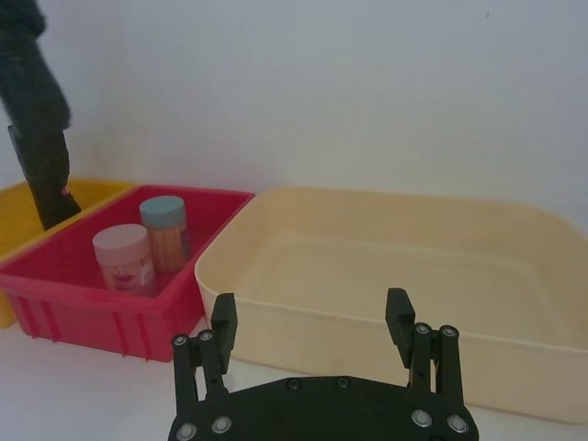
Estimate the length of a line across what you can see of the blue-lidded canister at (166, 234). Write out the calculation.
Actual span ≈ 8.9 cm
Edge pixels: (160, 197), (172, 270)
Span in pixels = sqrt((172 - 160)^2 + (270 - 197)^2) = 74 px
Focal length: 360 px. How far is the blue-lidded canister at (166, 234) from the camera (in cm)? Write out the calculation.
Depth = focal length * actual span / span in pixels = 360 * 8.9 / 74 = 43.3 cm
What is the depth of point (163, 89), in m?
0.479
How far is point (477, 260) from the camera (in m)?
0.457
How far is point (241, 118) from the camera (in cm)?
47.2
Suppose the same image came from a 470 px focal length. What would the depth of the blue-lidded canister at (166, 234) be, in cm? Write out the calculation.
Depth = focal length * actual span / span in pixels = 470 * 8.9 / 74 = 56.5 cm
